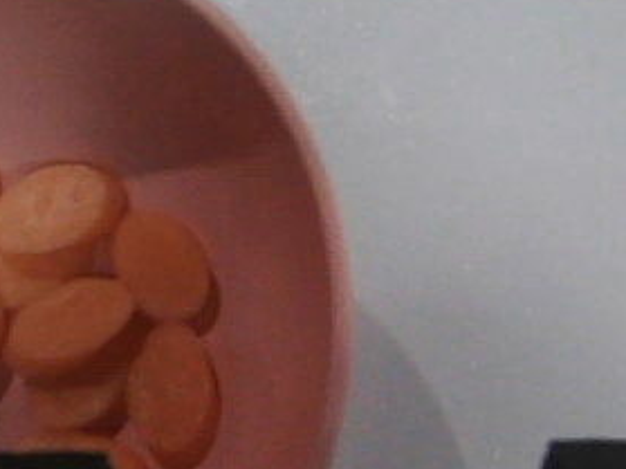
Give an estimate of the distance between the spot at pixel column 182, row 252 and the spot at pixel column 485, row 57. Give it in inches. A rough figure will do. 3 inches
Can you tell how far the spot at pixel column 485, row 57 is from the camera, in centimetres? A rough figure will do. 23 centimetres
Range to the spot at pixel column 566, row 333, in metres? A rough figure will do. 0.22 metres
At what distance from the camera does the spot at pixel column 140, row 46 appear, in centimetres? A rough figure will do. 20 centimetres
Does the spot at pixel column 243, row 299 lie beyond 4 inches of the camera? yes
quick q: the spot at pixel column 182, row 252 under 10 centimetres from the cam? no
